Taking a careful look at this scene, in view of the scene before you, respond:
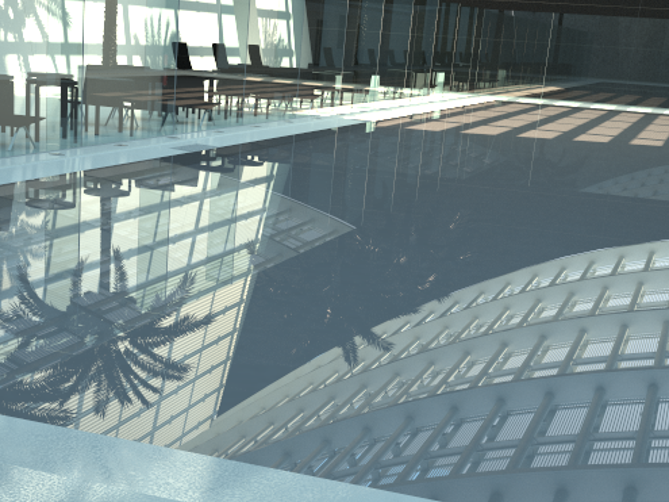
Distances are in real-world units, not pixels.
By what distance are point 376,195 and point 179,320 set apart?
6496mm

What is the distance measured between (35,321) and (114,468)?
2347 millimetres

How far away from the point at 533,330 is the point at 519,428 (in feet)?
6.55

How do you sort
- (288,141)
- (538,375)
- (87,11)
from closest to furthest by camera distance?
(538,375) < (87,11) < (288,141)

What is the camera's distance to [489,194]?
45.7ft

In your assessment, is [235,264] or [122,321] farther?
[235,264]

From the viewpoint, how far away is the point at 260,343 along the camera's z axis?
6.38 m

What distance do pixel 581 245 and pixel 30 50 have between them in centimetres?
687

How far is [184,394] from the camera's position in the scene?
5.34 meters

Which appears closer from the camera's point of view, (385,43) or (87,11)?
(87,11)

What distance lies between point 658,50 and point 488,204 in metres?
27.7

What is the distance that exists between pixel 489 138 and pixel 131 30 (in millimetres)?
8306

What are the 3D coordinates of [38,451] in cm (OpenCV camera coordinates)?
(-113, 76, 439)

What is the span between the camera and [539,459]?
488 centimetres

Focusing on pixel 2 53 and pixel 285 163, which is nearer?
pixel 2 53

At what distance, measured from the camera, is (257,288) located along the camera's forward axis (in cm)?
776

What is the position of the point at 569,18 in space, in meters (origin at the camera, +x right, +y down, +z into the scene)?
(7.29, -7.12, 39.42)

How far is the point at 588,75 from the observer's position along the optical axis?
130ft

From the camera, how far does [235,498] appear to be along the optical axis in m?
4.10

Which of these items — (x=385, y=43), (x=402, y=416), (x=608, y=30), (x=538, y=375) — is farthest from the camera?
(x=608, y=30)

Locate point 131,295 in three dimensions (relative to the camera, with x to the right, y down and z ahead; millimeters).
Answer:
(-1252, 272, 7263)

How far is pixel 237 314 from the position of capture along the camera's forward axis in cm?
699

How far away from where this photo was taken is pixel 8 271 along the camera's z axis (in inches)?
302
